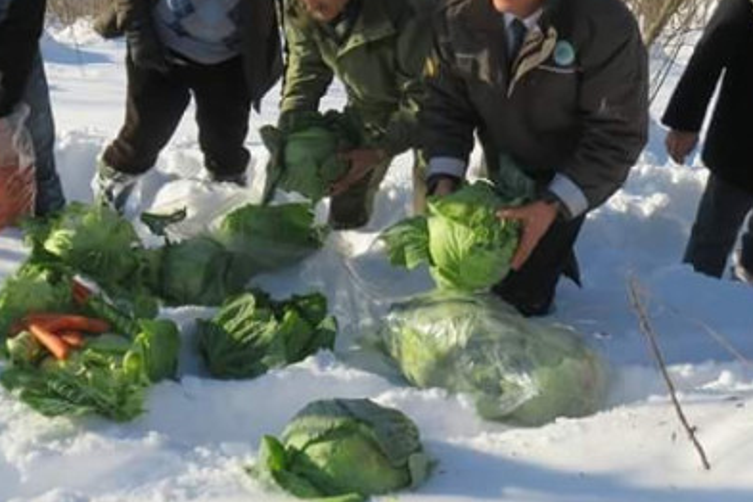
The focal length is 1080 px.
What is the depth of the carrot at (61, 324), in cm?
305.7
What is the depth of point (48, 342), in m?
2.924
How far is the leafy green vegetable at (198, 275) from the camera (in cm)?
352.4
